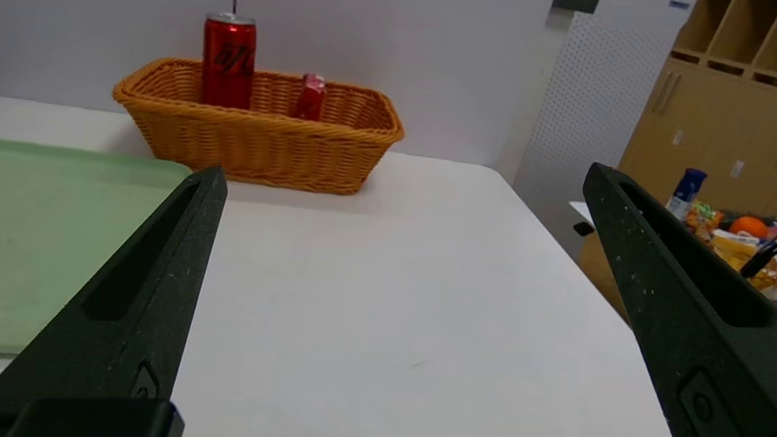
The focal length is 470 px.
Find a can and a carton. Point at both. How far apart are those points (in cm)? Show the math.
Can: pixel (229, 61), depth ≈ 48.9 cm
Carton: pixel (310, 96), depth ≈ 56.1 cm
Gap in the image plane ≈ 8.0 cm
Depth gap = 56.1 - 48.9 = 7.2 cm
Straight-line distance = sqrt(gap in the image plane^2 + depth gap^2) = sqrt(8.0^2 + 7.2^2) = 10.8 cm
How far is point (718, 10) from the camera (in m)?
2.05
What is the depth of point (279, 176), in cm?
51.0
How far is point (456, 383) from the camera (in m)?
0.29
